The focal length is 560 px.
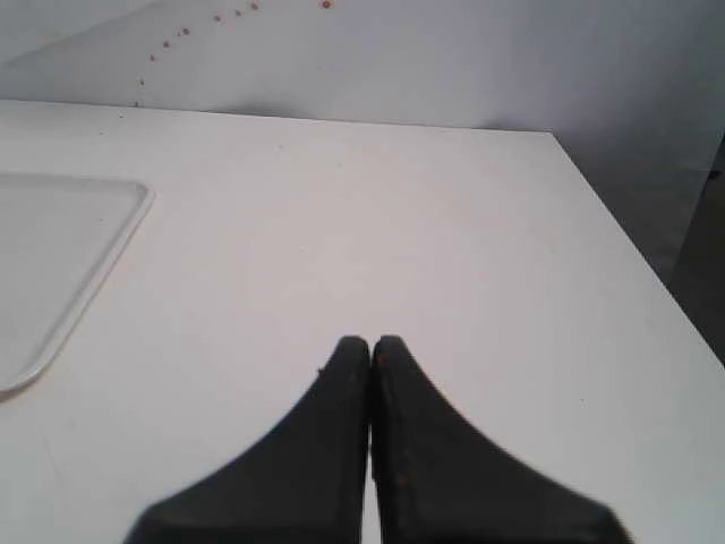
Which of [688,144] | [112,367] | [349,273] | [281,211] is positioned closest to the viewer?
[112,367]

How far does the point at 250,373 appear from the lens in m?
0.345

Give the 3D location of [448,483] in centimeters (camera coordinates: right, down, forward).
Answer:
(1.0, 2.6, 6.3)

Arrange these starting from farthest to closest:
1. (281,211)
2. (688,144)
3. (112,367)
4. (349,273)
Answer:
(688,144) > (281,211) > (349,273) > (112,367)

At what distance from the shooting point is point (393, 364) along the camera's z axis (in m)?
0.102

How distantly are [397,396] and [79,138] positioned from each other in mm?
605

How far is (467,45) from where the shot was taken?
631 mm

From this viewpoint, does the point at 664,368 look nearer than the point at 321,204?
Yes

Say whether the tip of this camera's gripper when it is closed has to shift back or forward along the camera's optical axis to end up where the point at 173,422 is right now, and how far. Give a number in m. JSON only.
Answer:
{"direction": "forward", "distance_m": 0.193}

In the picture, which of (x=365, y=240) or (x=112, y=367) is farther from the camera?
(x=365, y=240)

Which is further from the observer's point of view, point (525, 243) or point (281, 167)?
point (281, 167)

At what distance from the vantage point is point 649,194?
727mm

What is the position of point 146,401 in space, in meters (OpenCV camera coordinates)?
(-0.123, 0.088, 0.323)

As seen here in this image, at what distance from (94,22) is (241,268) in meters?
0.391

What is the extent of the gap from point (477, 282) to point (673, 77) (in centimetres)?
39.9

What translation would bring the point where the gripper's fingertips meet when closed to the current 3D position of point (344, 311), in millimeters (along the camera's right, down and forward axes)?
(-14, 12, 278)

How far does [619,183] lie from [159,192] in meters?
0.557

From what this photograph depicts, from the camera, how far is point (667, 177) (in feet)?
2.334

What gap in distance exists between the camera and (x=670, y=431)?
329 mm

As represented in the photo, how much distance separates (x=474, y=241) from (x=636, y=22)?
0.333 m

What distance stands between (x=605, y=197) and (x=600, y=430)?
48.0 centimetres

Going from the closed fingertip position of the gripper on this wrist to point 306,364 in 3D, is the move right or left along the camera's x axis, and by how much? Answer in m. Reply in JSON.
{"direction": "left", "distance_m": 0.037}

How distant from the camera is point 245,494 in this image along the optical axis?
0.059m

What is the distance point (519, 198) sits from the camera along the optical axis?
0.554 m

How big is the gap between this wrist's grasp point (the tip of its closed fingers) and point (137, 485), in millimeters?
214

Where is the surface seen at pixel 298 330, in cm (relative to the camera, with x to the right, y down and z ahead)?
(-4.3, 5.6, 37.9)

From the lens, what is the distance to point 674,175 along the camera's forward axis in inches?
27.94
